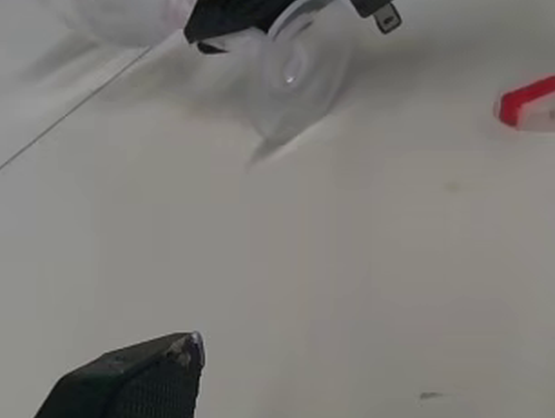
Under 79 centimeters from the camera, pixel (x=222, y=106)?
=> yes
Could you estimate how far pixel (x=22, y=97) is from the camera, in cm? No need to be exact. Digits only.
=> 42
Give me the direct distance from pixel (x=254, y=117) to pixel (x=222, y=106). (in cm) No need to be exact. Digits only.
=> 3
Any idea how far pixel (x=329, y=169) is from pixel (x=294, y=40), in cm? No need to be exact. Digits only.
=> 6
